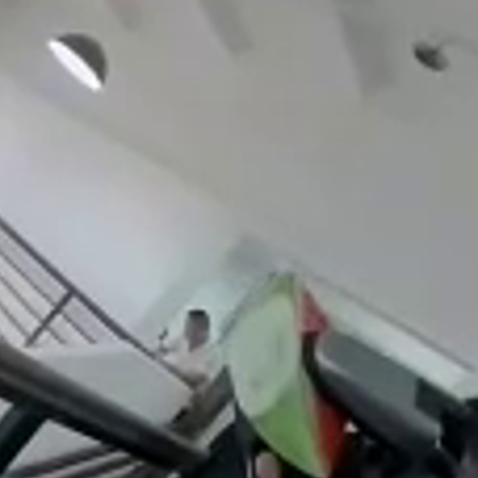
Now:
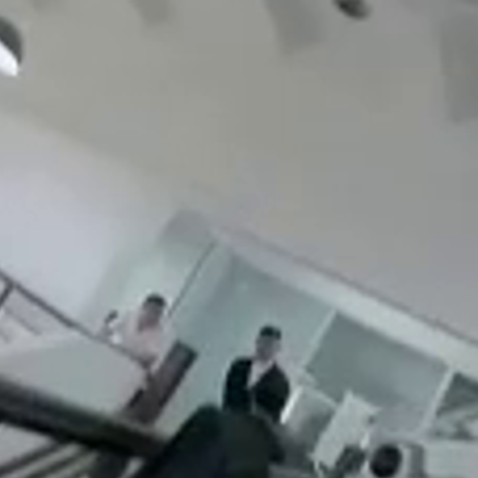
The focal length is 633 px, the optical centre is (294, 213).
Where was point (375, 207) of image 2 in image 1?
[436, 255]
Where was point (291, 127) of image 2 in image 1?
[360, 169]
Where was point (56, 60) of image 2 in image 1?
[139, 82]
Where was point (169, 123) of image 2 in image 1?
[242, 154]
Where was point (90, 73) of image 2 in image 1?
[169, 98]
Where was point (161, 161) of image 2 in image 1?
[230, 190]
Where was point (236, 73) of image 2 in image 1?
[312, 111]
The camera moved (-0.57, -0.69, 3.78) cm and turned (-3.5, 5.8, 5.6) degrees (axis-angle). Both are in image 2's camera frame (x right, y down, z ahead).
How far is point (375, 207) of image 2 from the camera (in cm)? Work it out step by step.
Match in image 1: (436, 255)
Lens distortion: small
With the camera's turn undone = (436, 255) rotated by (3.5, -5.8, -5.6) degrees = (371, 205)
Shift in x = 371 - 375 = -4 px, too small to triangulate
Estimated depth: about 431.3 cm
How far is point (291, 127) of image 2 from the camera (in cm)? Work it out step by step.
Match in image 1: (360, 169)
Lens distortion: small
With the camera's turn undone = (360, 169) rotated by (3.5, -5.8, -5.6) degrees = (289, 127)
Shift in x = 289 - 291 = -2 px, too small to triangulate
Estimated depth: about 472.1 cm
